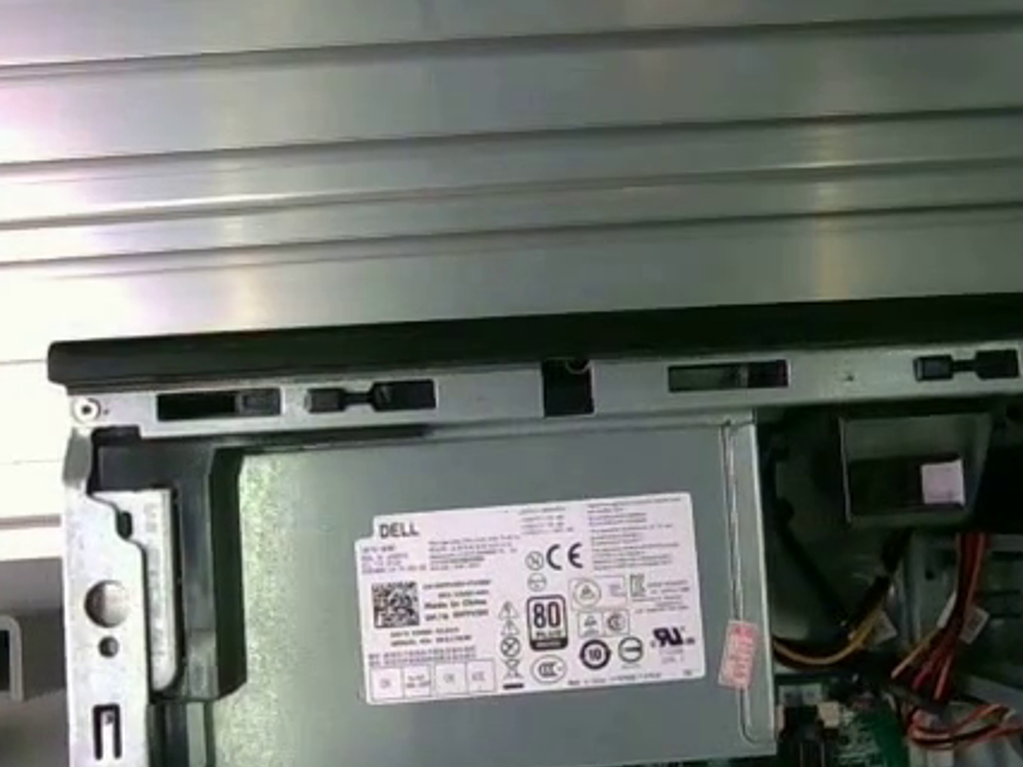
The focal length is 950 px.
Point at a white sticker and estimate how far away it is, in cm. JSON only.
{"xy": [542, 595], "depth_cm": 21.6}
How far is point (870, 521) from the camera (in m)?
0.221
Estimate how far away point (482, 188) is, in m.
0.380
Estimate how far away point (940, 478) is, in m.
0.223
